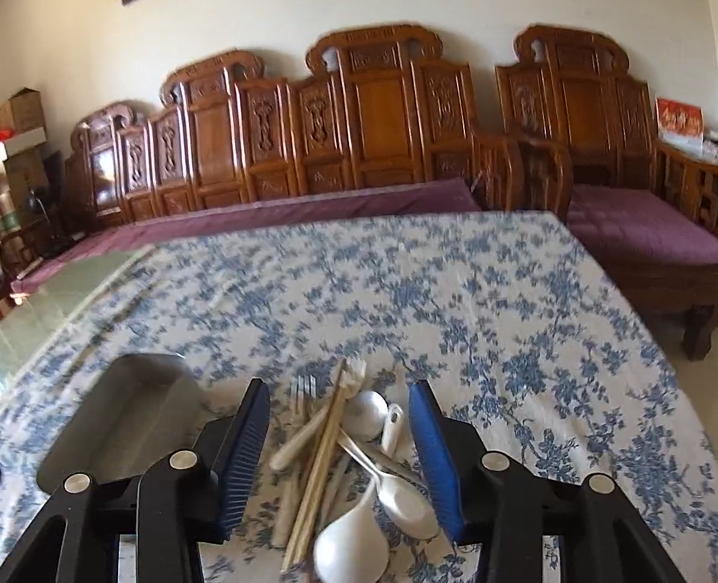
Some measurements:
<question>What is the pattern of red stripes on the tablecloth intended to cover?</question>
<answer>The pattern is blue flowers, not red stripes; it covers the table.</answer>
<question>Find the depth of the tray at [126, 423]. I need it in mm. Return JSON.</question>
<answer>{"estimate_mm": 348}</answer>
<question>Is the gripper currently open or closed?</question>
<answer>The gripper is open.</answer>
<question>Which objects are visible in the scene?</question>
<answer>Gripper, tray, spoons, forks, chopsticks, table, wooden seats, boxes.</answer>
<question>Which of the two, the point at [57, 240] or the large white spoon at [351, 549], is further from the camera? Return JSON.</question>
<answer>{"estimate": "point at [57, 240]"}</answer>
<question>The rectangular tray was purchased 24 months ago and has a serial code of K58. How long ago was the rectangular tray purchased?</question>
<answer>24 months ago.</answer>
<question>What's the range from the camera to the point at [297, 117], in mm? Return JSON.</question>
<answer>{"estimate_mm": 1320}</answer>
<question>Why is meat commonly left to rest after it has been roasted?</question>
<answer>Resting allows the juices to redistribute so that the meat remains moist when it is cut.</answer>
